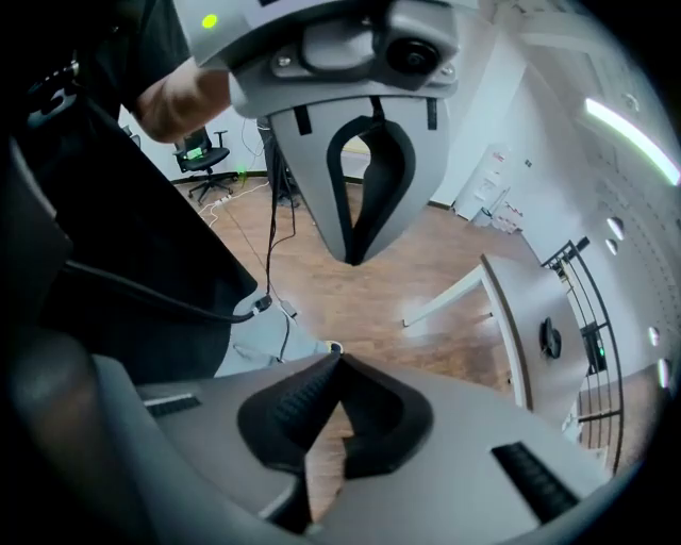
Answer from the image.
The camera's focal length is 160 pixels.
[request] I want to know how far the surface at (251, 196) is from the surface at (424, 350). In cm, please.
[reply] 226.0 centimeters
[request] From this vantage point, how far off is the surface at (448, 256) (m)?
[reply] 1.590 meters
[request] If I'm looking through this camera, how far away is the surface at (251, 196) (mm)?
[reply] 1646 millimeters
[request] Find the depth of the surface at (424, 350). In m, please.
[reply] 0.993 meters
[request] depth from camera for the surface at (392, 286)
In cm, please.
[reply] 124.8 centimeters
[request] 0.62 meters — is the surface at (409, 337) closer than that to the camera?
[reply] no
